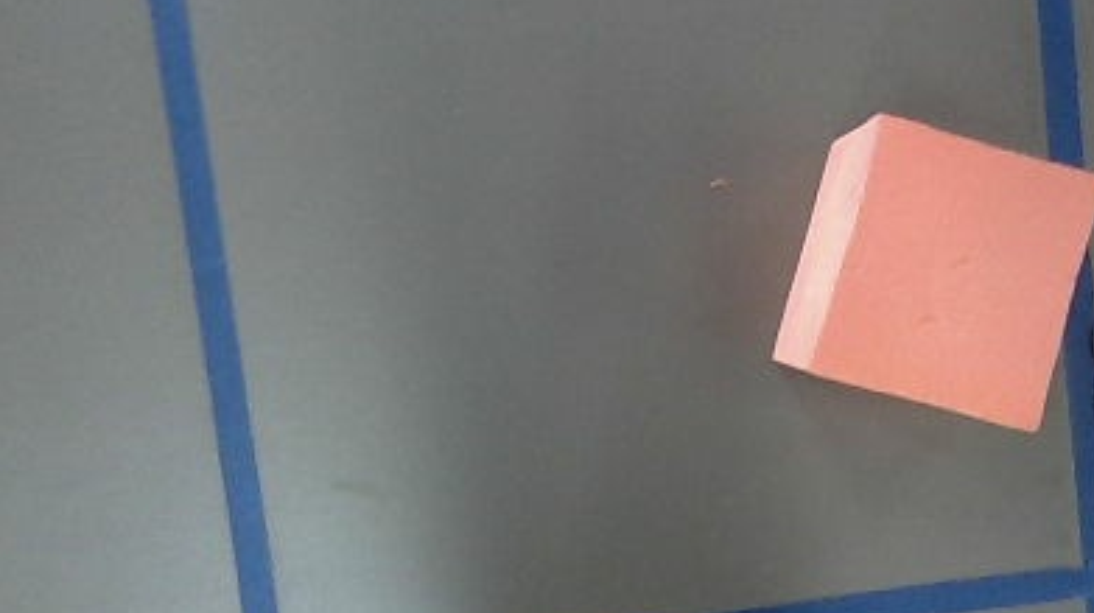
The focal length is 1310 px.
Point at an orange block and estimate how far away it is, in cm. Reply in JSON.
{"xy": [944, 242], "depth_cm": 31.1}
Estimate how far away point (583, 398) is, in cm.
37.0
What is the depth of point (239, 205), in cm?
36.0
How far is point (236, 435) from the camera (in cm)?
36.5
